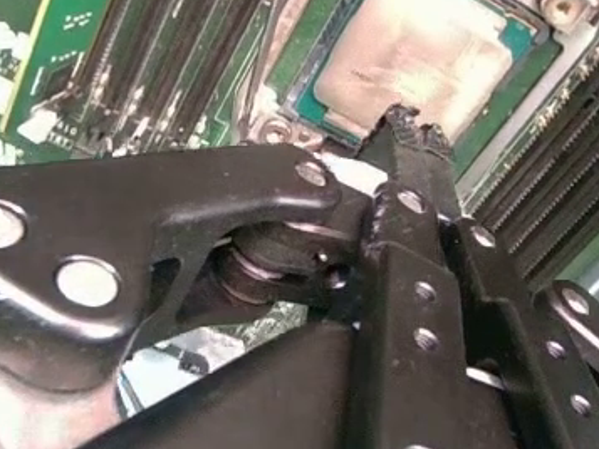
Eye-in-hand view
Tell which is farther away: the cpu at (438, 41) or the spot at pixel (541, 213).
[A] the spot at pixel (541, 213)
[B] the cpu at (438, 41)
A
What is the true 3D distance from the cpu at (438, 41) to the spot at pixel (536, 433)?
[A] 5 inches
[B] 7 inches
A
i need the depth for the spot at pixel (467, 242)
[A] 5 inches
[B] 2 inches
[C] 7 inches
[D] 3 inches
A
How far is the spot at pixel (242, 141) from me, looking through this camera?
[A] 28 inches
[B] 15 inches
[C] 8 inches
C
